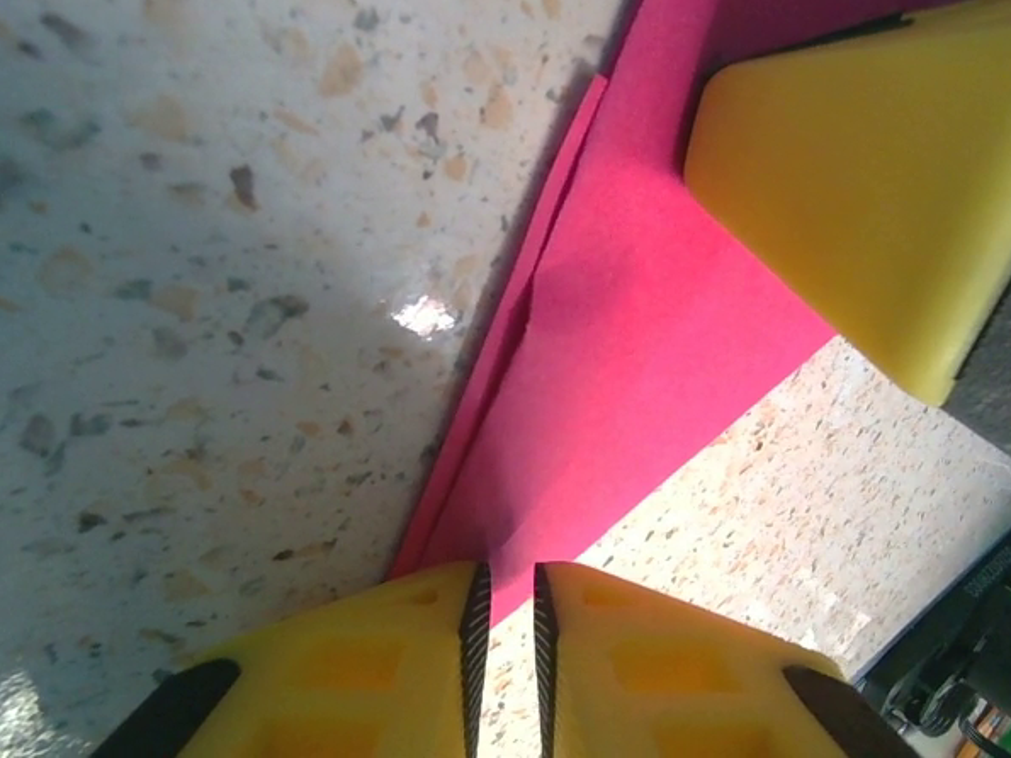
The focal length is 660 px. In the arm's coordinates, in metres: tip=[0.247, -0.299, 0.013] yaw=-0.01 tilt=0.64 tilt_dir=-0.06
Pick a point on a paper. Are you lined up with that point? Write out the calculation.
Paper: at (636, 333)
Spot straight below the gripper: (495, 577)
Error right in the image ≈ 0.024 m
Error up in the image ≈ 0.032 m
Image right, in the arm's axes = (cos(yaw), sin(yaw)) = (cos(-0.01), sin(-0.01)) = (1.000, -0.010)
Image up, in the arm's axes = (-sin(yaw), cos(yaw)) = (0.010, 1.000)
Move = error right * image right + error up * image up = 0.024 * (1.000, -0.010) + 0.032 * (0.010, 1.000) = (0.024, 0.032) m
New position = tip + move = (0.247, -0.299) + (0.024, 0.032) = (0.271, -0.267) m
Distance to move = sqrt(0.024^2 + 0.032^2) = 0.040 m
Lined up (within 0.02 m)? 0.040 >= 0.02, so no
